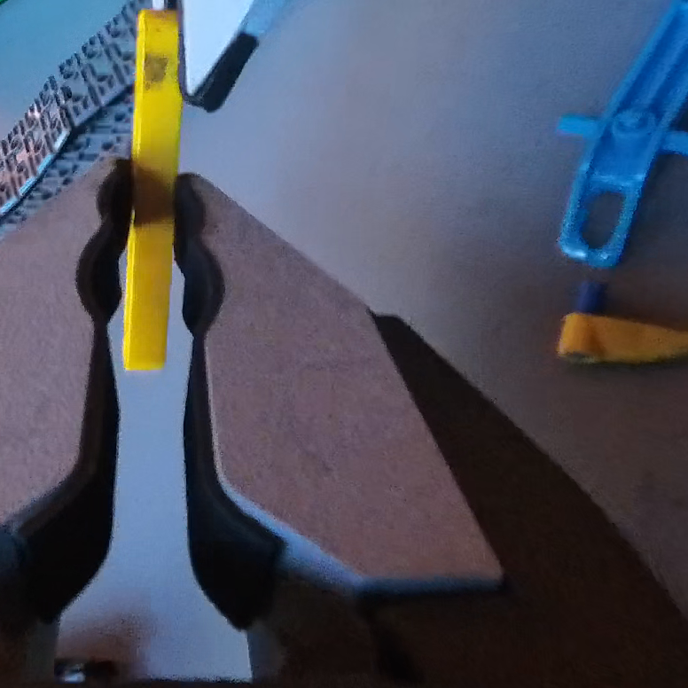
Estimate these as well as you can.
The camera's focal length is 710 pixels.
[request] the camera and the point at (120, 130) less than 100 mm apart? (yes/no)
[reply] No
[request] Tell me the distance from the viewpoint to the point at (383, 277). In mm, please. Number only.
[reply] 186
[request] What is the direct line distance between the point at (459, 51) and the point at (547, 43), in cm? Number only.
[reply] 2.2
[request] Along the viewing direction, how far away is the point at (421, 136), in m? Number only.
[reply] 0.196
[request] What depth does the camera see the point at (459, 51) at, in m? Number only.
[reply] 0.199
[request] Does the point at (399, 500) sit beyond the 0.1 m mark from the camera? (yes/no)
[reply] No
